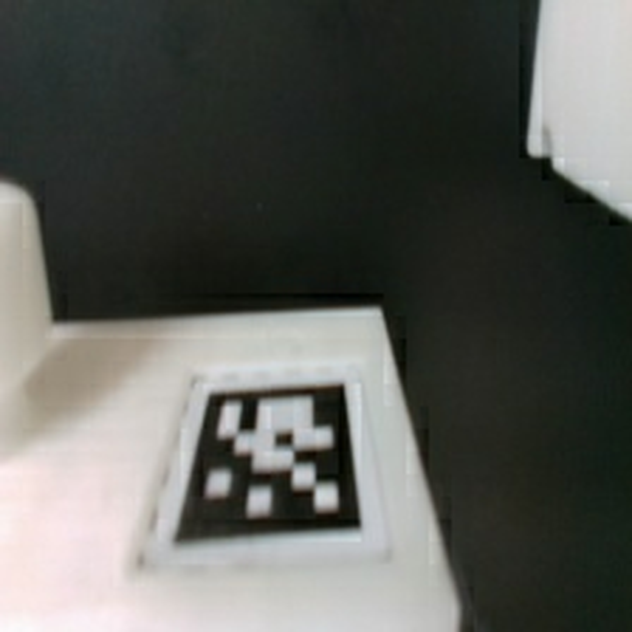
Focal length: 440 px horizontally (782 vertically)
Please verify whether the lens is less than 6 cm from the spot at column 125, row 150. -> no
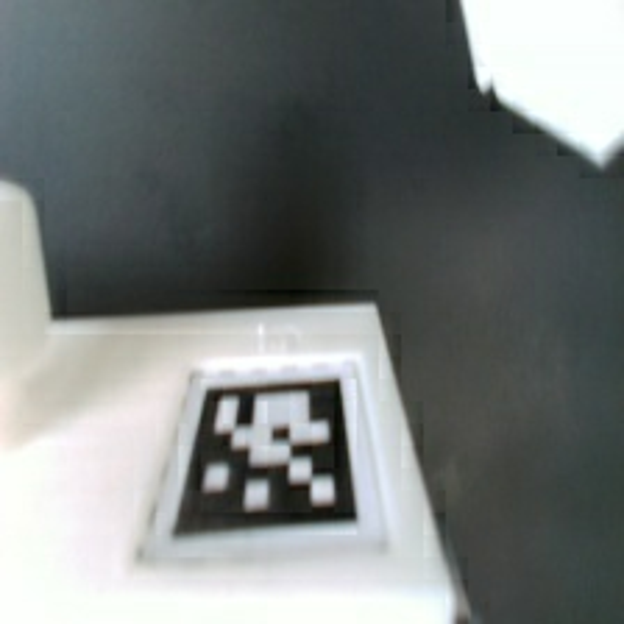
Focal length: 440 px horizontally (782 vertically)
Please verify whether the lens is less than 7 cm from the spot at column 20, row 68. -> no
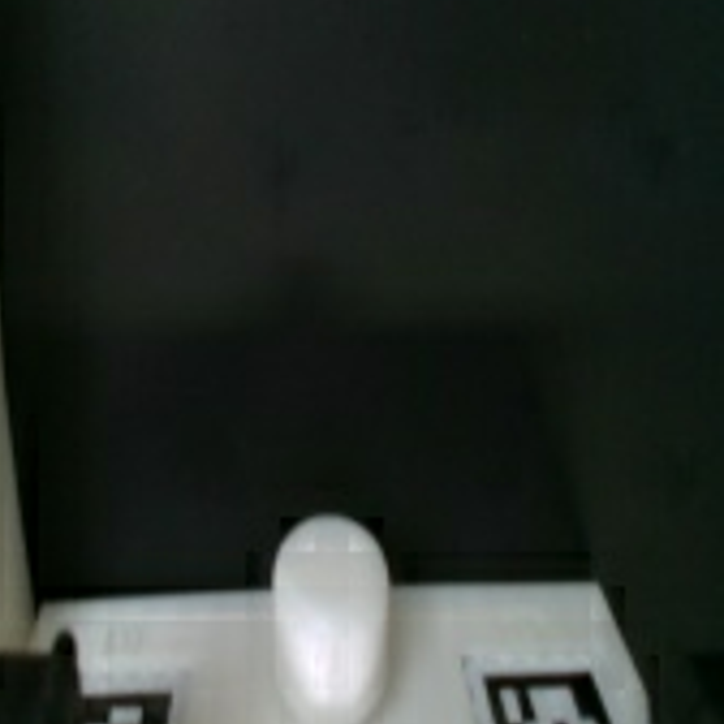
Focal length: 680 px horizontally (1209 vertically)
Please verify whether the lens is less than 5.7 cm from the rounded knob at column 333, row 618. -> no
